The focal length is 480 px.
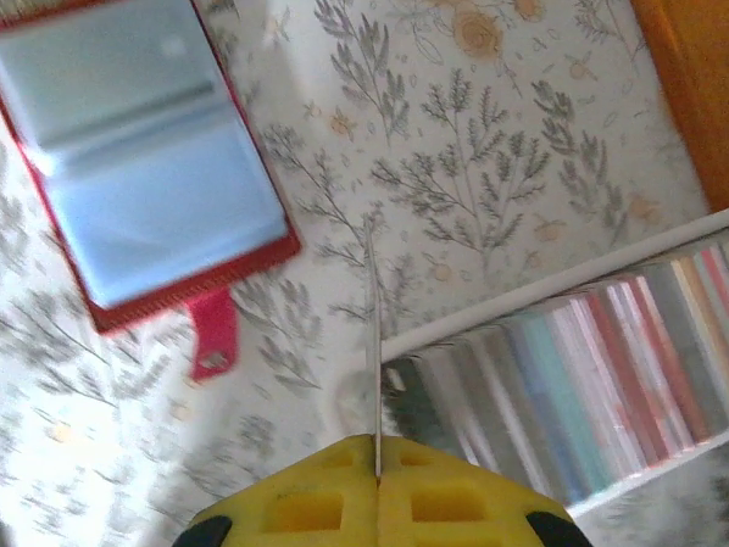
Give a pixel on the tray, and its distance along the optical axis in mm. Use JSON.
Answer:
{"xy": [527, 300], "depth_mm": 219}

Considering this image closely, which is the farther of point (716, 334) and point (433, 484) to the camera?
point (716, 334)

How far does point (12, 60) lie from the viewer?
0.220 meters

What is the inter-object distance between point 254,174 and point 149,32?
0.276 feet

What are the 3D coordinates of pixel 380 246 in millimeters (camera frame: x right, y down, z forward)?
(9, -14, 253)

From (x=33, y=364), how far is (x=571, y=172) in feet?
0.978

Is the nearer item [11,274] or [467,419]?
[467,419]

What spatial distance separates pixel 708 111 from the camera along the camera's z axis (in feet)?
0.895

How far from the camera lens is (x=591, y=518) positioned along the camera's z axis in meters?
0.259

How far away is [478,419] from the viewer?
7.69 inches

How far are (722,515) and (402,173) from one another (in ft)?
0.899

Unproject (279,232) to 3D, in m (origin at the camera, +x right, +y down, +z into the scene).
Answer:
(-0.042, -0.020, 0.237)

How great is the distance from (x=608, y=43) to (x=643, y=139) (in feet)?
0.203

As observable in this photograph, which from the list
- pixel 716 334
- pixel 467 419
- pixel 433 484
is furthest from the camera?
pixel 716 334

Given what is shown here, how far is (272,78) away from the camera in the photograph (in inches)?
9.89

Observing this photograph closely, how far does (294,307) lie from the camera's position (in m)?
0.244

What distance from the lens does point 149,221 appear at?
8.88 inches

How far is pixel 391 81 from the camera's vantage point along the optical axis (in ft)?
0.858
